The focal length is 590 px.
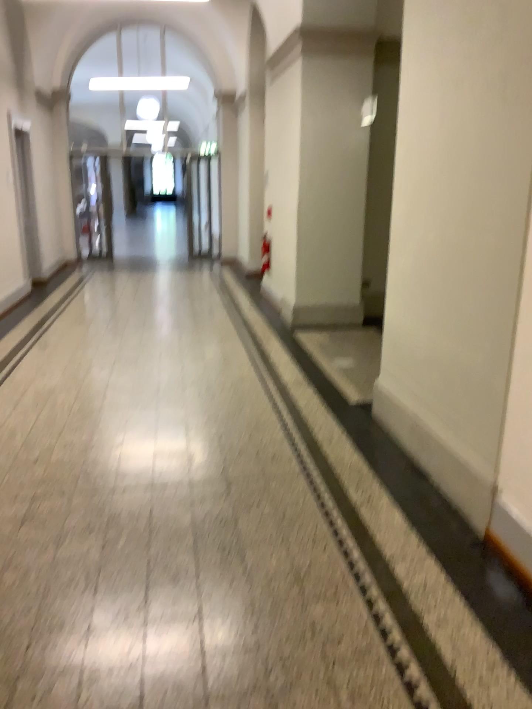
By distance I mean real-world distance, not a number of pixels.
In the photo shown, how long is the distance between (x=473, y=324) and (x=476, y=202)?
556 millimetres

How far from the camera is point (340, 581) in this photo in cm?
240

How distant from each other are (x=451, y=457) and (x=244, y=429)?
1416 millimetres

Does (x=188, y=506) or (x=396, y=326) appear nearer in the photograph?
(x=188, y=506)

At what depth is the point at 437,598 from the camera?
7.54 ft

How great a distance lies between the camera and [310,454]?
3557mm

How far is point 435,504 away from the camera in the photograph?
300cm

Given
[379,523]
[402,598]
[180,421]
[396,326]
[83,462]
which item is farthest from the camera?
[180,421]

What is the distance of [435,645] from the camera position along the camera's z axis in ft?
6.79

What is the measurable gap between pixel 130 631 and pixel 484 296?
2.00 metres

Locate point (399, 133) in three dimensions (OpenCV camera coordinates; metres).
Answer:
(0.80, -1.27, 3.51)

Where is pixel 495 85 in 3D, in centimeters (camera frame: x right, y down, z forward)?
(98, -111, 252)

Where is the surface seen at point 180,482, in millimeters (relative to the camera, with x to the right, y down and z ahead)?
(-459, 732, 3203)

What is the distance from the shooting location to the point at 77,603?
227 centimetres

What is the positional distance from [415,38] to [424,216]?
100cm

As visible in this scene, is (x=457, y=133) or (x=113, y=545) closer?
(x=113, y=545)

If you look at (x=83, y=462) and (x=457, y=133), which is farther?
(x=83, y=462)

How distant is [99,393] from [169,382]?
55 cm

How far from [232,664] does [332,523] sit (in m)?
0.97

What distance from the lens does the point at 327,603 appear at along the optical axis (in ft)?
7.46

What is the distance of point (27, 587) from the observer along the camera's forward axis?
237cm

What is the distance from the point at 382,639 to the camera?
209cm

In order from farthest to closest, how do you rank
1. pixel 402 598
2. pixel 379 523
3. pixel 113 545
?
pixel 379 523 → pixel 113 545 → pixel 402 598
